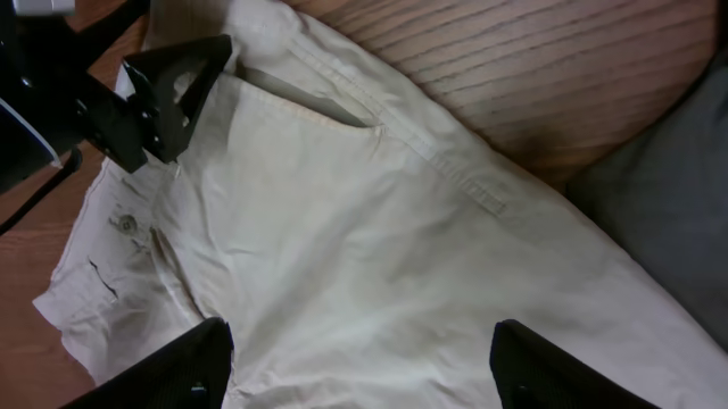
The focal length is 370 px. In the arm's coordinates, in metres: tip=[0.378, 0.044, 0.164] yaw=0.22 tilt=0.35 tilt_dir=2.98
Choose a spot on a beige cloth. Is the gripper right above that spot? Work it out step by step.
Beige cloth: at (362, 238)
Where the gripper would land: (439, 190)
Error right in the picture ≈ -0.051 m
Error up in the picture ≈ -0.040 m
Picture right, in the arm's axes = (cos(yaw), sin(yaw)) = (cos(0.22), sin(0.22)) = (0.976, 0.218)
Picture up, in the arm's axes = (-sin(yaw), cos(yaw)) = (-0.218, 0.976)
Move = error right × picture right + error up × picture up = -0.051 × (0.976, 0.218) + (-0.040) × (-0.218, 0.976) = (-0.041, -0.050) m
New position = tip + move = (0.378, 0.044) + (-0.041, -0.050) = (0.337, -0.006) m
Distance to move = √((-0.041)² + (-0.050)²) = 0.065 m
Lined up (within 0.02 m)? 0.065 ≥ 0.02, so no
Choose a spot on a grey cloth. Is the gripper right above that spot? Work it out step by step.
Grey cloth: at (651, 193)
Where the gripper would land: (439, 190)
Error right in the picture ≈ 0.112 m
Error up in the picture ≈ 0.010 m
Picture right, in the arm's axes = (cos(yaw), sin(yaw)) = (cos(0.22), sin(0.22)) = (0.976, 0.218)
Picture up, in the arm's axes = (-sin(yaw), cos(yaw)) = (-0.218, 0.976)
Move = error right × picture right + error up × picture up = 0.112 × (0.976, 0.218) + 0.010 × (-0.218, 0.976) = (0.107, 0.034) m
New position = tip + move = (0.378, 0.044) + (0.107, 0.034) = (0.485, 0.078) m
Distance to move = √(0.107² + 0.034²) = 0.112 m
Lined up (within 0.02 m)? 0.112 ≥ 0.02, so no
